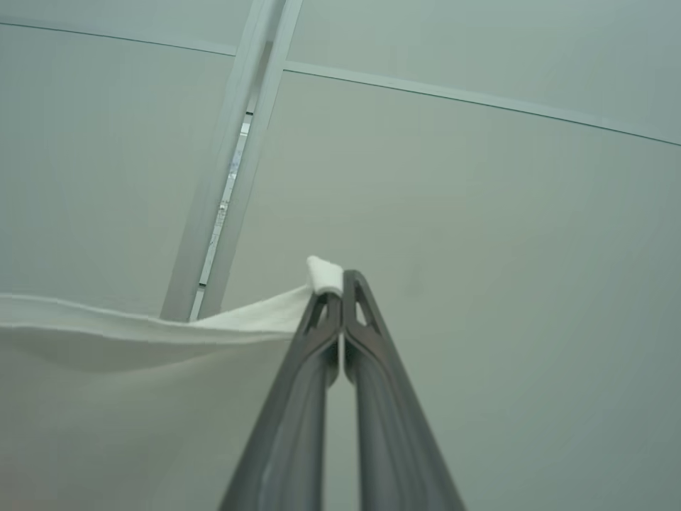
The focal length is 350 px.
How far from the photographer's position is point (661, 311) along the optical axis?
490 millimetres

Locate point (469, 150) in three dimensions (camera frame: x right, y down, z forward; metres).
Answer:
(0.185, -0.150, 0.501)

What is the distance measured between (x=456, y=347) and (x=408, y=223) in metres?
0.18

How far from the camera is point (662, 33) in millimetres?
522

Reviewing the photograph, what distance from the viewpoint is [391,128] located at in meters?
0.50

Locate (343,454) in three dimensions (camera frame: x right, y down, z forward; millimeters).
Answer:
(5, 259, 454)

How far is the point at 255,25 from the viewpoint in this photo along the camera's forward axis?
0.50m

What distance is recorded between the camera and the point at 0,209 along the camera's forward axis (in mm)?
465

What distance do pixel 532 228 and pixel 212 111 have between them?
1.587ft

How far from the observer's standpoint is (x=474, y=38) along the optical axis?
512 millimetres

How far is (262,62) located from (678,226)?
65.0 cm

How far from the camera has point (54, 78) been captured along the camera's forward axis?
491mm

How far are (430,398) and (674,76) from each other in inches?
23.78

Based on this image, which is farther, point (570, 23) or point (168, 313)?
point (570, 23)

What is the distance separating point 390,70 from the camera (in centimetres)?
50.5

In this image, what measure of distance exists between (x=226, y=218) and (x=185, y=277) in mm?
98

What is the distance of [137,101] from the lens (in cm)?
49.3

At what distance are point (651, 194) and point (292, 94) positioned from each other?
53.8 centimetres

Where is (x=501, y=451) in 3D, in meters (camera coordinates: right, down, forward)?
(0.216, 0.261, 0.467)
